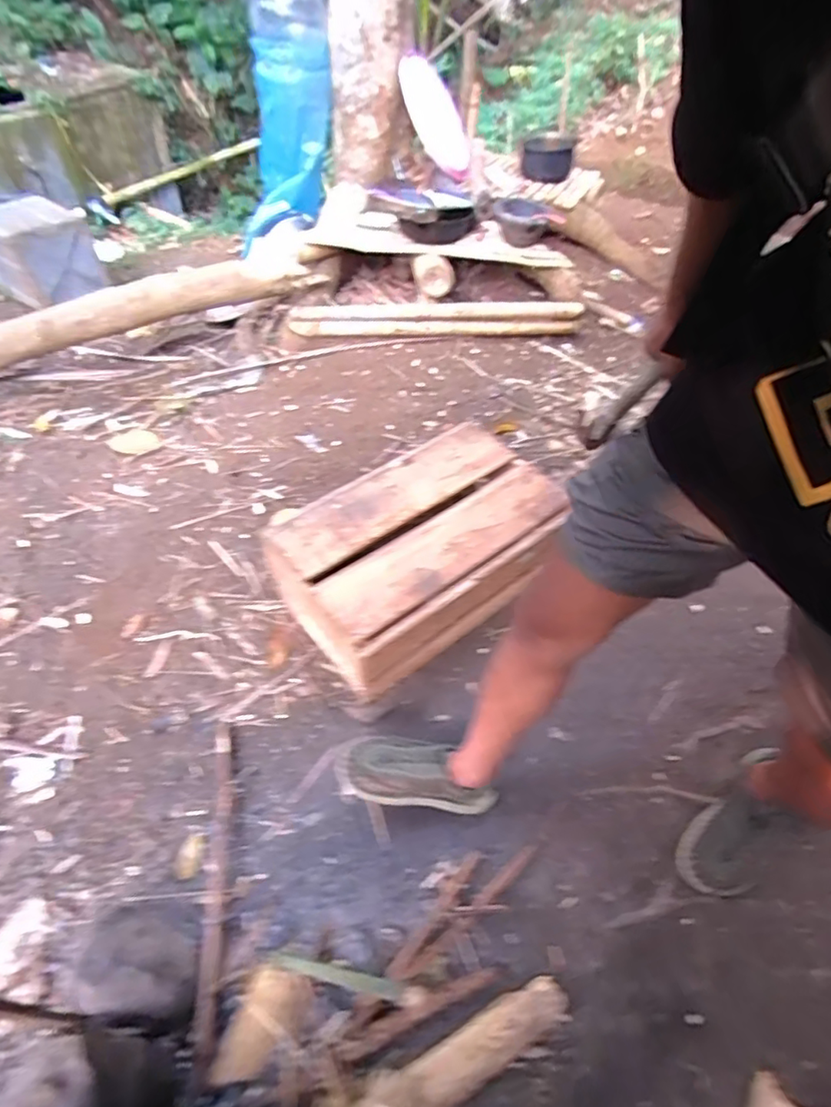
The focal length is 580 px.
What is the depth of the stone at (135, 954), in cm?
76.6
